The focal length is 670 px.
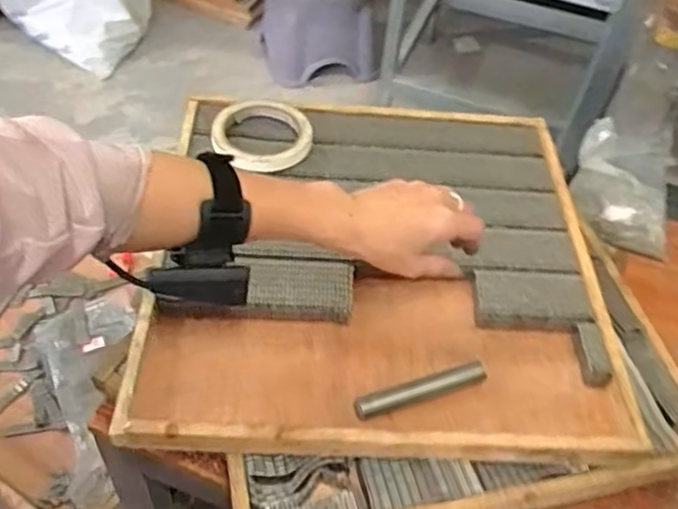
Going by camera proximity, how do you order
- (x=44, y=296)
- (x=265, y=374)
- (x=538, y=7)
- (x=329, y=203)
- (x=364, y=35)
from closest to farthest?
(x=329, y=203) → (x=265, y=374) → (x=44, y=296) → (x=364, y=35) → (x=538, y=7)

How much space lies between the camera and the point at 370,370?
1.815 ft

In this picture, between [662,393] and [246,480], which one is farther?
[662,393]

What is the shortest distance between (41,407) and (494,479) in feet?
2.097

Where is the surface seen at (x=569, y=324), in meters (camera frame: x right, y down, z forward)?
(0.201, 0.061, 0.587)

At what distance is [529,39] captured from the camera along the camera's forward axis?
2.012 metres

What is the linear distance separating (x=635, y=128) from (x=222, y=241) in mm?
502

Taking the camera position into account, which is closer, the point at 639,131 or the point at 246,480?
the point at 246,480

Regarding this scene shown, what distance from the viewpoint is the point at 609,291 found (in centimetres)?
65.2

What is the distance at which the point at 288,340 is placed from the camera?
0.566 meters

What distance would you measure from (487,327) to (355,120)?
0.959 feet

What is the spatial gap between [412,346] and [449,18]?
159.4 centimetres

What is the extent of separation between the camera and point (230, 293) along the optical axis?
18.80 inches

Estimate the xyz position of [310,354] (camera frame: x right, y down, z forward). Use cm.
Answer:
(-2.4, 8.3, 55.9)

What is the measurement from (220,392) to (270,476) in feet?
0.246

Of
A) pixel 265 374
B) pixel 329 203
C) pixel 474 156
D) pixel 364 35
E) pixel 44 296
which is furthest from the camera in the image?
pixel 364 35

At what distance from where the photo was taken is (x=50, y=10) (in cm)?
177.4

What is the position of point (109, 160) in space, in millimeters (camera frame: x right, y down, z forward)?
(-139, -57, 408)

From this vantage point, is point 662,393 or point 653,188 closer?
point 662,393

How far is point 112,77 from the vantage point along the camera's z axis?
1.807 m

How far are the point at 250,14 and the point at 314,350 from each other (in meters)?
1.622

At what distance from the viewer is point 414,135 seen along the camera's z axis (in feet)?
2.444

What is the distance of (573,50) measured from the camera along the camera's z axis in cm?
202.5
